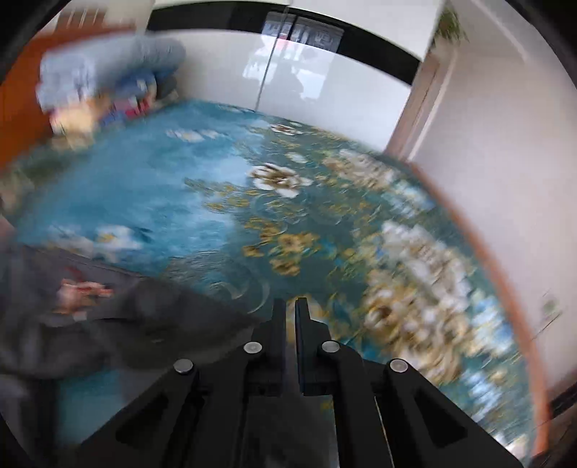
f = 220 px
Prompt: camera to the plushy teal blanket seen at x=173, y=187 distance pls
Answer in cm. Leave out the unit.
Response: 40.5

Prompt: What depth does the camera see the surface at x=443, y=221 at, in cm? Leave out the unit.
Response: 69.1

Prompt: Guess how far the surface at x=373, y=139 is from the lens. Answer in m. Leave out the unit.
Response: 1.445

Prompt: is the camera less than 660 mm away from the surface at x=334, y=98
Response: no

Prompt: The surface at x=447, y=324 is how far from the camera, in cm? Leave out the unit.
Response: 32.0

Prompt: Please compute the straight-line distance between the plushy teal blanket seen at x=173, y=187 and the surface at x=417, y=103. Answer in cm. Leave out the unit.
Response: 342.8

